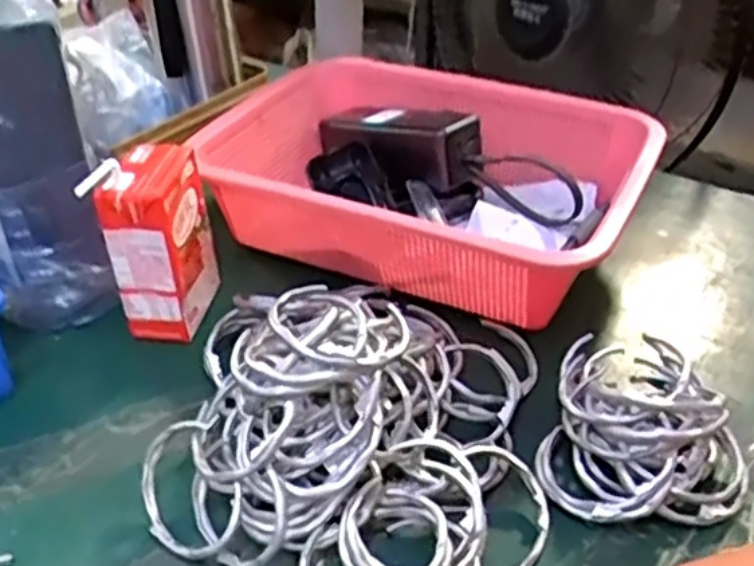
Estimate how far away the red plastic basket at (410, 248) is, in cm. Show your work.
Edge pixels: (211, 122), (620, 236)
True size ≈ 31.0 cm
Size in pixels = √((620 − 211)² + (236 − 122)²) = 425 px
Focal length ≈ 790 px
Distance from the camera = focal length × true size ÷ size in pixels = 790 × 31.0 ÷ 425 = 57.6 cm
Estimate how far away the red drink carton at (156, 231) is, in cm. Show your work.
Edge pixels: (111, 158), (186, 343)
True size ≈ 12.5 cm
Size in pixels = √((186 − 111)² + (343 − 158)²) = 200 px
Distance from the camera = focal length × true size ÷ size in pixels = 790 × 12.5 ÷ 200 = 49.4 cm
